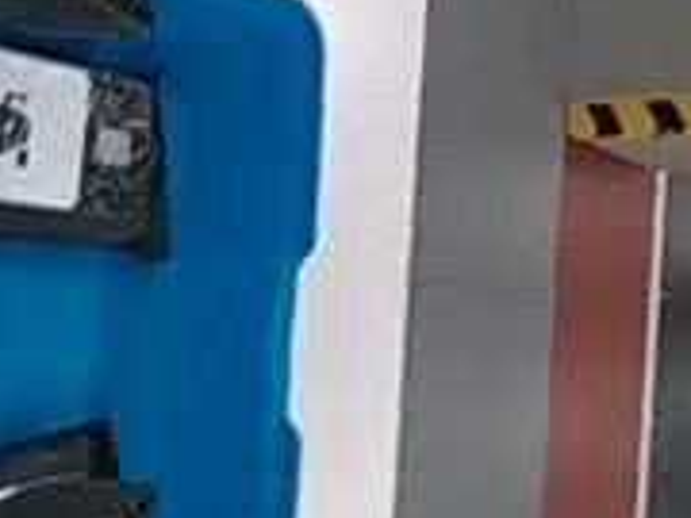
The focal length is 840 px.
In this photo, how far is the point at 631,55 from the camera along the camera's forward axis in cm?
232.2

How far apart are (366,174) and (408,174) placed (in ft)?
0.151

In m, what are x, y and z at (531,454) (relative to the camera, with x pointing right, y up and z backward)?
(0.541, -0.566, -2.361)

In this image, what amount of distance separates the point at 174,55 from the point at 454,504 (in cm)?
182.5

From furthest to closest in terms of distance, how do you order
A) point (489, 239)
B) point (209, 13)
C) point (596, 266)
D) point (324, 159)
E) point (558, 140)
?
point (596, 266)
point (558, 140)
point (489, 239)
point (324, 159)
point (209, 13)

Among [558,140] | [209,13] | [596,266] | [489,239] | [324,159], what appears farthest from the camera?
[596,266]

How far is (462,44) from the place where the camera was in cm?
201.0

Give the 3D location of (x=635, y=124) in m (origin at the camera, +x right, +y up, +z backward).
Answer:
(0.842, 0.391, -2.331)

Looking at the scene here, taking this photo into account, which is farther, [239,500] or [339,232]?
[339,232]

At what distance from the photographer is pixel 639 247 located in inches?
119.98

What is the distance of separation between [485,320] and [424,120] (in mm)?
564

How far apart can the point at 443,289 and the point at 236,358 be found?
63.10 inches

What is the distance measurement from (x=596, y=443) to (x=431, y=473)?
1078mm

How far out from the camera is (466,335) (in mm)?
2064

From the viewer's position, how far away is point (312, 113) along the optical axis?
1.337 ft

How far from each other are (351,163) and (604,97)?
201.3 cm

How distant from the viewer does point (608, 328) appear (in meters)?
2.838

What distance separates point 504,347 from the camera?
221.5 centimetres

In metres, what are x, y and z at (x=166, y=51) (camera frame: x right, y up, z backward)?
(-0.085, 0.101, -0.419)

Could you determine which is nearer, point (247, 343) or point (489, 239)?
point (247, 343)

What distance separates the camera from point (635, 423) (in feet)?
10.064

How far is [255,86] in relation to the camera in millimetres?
412

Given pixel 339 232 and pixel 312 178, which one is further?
pixel 339 232
